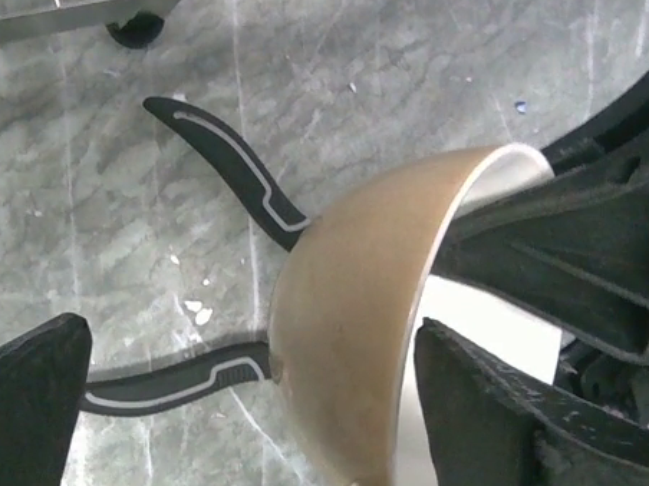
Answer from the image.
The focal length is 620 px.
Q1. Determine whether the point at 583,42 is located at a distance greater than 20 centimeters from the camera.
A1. Yes

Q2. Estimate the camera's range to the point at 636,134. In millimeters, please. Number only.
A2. 182

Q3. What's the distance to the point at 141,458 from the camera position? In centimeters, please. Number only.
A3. 26.2

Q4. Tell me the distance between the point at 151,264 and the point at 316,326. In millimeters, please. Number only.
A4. 128

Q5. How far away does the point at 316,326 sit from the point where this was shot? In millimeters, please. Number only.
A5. 153

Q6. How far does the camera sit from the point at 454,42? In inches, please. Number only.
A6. 13.1

